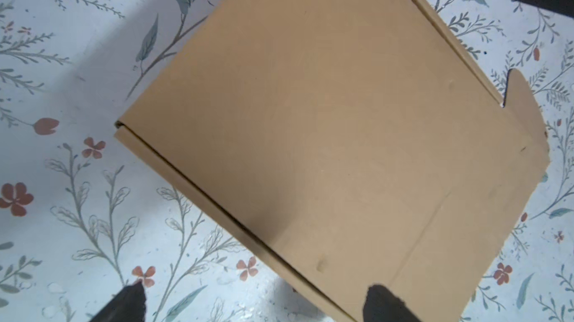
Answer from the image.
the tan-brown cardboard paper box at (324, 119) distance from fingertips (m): 0.078
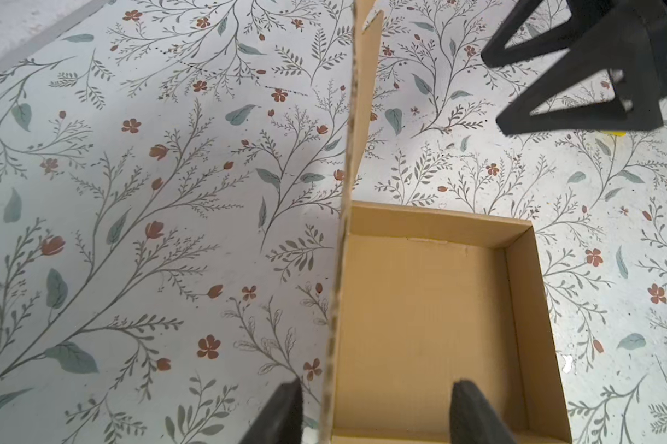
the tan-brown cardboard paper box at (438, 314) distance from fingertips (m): 0.212
